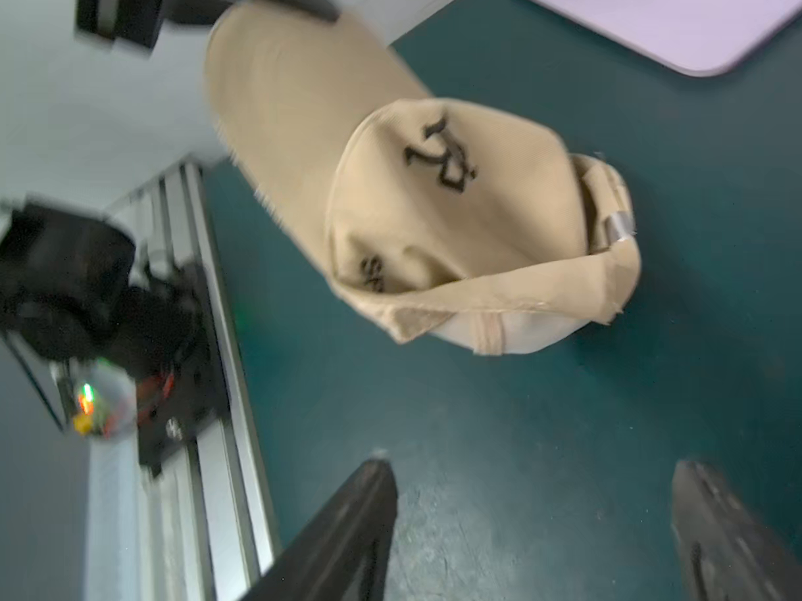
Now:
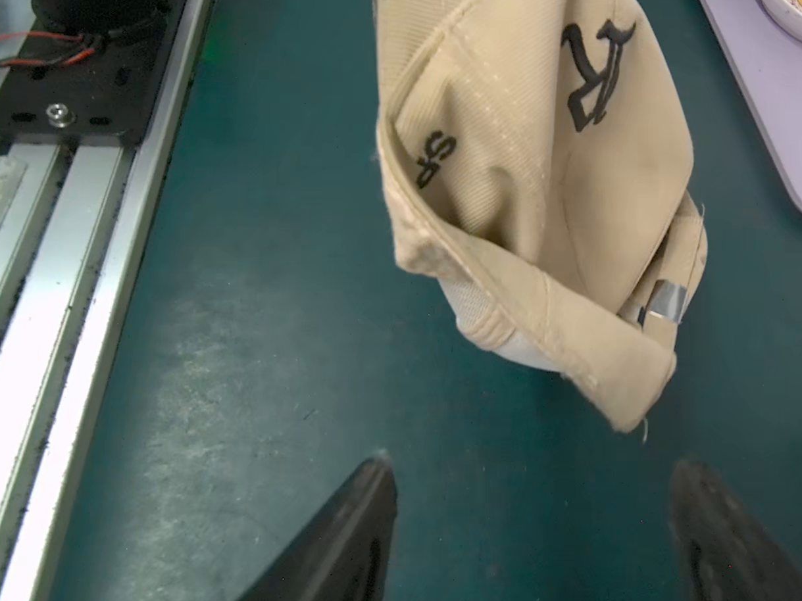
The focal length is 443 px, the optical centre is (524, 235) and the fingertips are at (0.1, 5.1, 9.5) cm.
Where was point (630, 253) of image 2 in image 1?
[561, 223]
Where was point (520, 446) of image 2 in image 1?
[576, 411]
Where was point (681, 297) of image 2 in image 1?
[623, 218]
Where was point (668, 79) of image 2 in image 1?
[497, 114]
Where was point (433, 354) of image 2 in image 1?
[479, 396]
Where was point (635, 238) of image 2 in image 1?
[557, 212]
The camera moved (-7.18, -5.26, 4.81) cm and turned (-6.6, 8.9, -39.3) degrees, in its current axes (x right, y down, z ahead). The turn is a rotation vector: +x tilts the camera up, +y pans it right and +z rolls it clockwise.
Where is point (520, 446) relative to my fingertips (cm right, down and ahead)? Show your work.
Same point in image 1: (576, 411)
Lens distortion: small
Corrected for the turn = (576, 411) rotated by (6.6, -8.9, 39.3) degrees = (408, 331)
Shift in y = 331 - 446 = -115 px
Pixels from centre = 331 - 235 = 96 px
Depth = (focal length * move down - pixels from centre * move ahead) / shift = (443 * (-5.26) - 96 * 4.81) / (-115) = (-2330.18 - 461.76) / (-115) = -2791.94 / (-115) = 24.3 cm
Right of the camera ≈ -0.2 cm
Down from the camera ≈ 10.8 cm
From the fingertips = (right, down, depth) - fingertips = (-0.2, 10.8, 24.3) - (0.1, 5.1, 9.5) = (-0.3, 5.7, 14.8) cm
Between the fingers? no
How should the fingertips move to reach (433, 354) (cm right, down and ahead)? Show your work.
Same point in image 1: (479, 396)
Lens distortion: small, but non-square pixels can throw off triangulation
Estimated depth ≈ 26.3 cm
Right of the camera ≈ -5.4 cm
Down from the camera ≈ 6.6 cm
From the fingertips = (right, down, depth) - fingertips = (-5.4, 6.6, 26.3) - (0.1, 5.1, 9.5) = (-5.5, 1.5, 16.8) cm
Between the fingers? no
